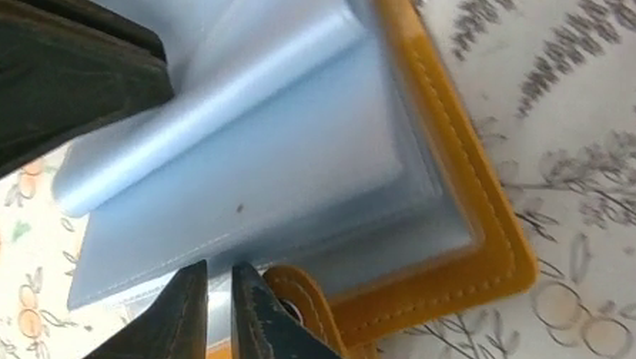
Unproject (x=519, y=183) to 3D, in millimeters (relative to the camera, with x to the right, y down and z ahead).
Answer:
(41, 1, 136)

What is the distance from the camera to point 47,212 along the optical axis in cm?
20.4

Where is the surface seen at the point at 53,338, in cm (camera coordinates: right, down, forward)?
(-9.5, 5.7, 20.8)

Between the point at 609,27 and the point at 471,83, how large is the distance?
1.05 inches

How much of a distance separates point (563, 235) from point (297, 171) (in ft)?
0.18

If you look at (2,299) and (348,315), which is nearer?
(348,315)

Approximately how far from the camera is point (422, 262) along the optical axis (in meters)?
0.14

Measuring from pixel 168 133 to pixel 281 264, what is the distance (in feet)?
0.14

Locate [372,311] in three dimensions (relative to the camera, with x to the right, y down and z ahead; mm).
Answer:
(12, 31, 146)

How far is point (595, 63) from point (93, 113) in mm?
108

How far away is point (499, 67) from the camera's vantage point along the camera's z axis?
137 millimetres

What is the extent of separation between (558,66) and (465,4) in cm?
2.3

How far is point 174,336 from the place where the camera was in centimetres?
9.1

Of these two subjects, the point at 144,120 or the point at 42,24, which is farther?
the point at 144,120

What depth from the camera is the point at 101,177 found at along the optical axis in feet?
0.51

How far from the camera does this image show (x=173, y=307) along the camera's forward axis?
4.19 inches

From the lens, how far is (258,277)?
12.7 centimetres

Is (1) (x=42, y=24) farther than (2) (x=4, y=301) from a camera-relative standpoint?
No

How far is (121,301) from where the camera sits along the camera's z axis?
0.15m

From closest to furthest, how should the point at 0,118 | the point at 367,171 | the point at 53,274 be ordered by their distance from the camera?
1. the point at 367,171
2. the point at 0,118
3. the point at 53,274

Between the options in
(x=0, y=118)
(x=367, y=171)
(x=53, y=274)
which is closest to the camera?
(x=367, y=171)

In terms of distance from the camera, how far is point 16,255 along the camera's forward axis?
21.4 centimetres

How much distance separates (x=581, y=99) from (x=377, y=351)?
0.07 meters
